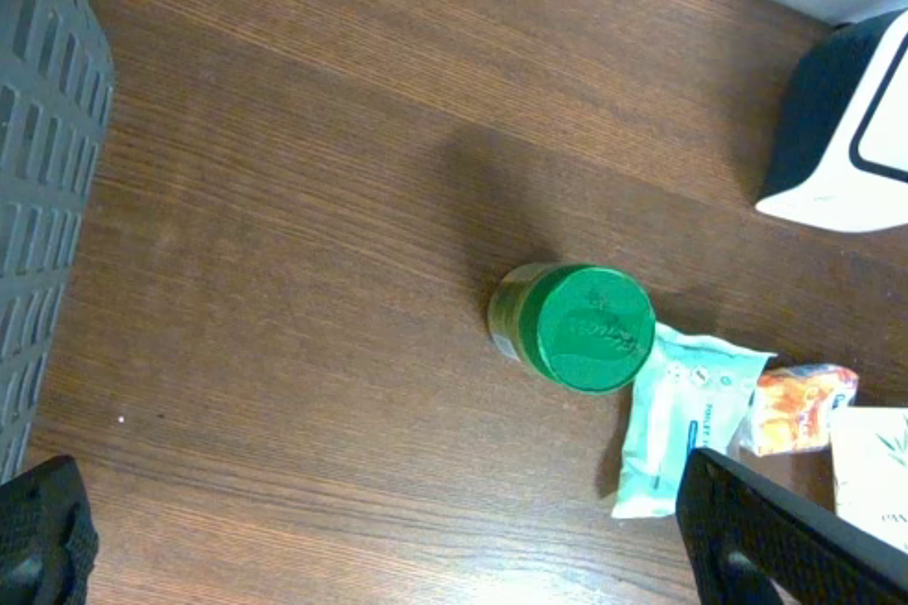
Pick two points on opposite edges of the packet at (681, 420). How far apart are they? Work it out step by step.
True size ≈ 12.7 cm
Endpoints: (644, 515), (715, 337)
Size in the image = √((715 - 644)² + (515 - 337)²) = 192 px
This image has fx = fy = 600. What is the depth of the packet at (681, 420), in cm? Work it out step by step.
Depth = focal length × true size / size in the image = 600 × 12.7 / 192 = 39.7 cm
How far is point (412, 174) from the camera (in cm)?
37.9
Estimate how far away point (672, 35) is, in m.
0.403
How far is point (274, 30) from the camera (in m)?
0.364
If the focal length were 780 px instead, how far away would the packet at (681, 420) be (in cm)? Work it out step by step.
Depth = focal length × true size / size in the image = 780 × 12.7 / 192 = 51.6 cm
